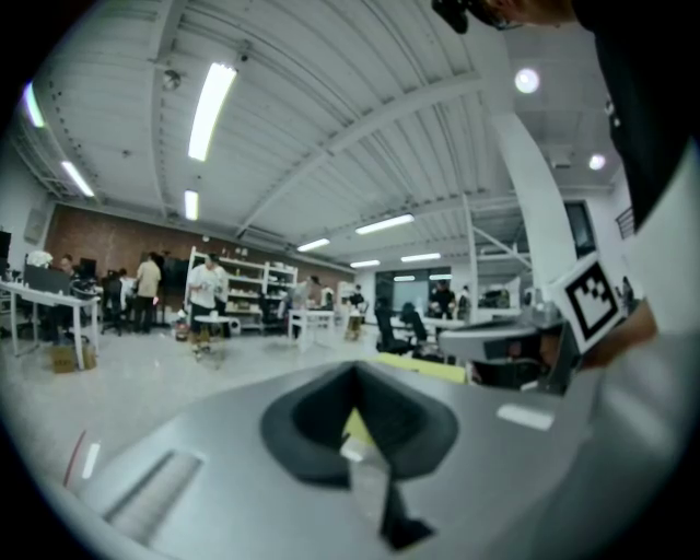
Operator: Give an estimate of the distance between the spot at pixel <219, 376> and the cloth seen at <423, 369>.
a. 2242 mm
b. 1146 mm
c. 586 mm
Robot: a.
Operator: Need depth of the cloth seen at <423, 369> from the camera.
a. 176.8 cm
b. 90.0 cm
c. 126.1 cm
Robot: b.
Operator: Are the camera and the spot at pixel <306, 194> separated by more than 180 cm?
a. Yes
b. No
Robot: a.
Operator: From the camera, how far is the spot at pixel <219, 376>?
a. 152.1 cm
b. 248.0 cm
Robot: a.
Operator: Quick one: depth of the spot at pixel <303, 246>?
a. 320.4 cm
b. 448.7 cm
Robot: b.
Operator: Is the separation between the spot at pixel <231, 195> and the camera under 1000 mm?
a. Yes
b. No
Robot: b.
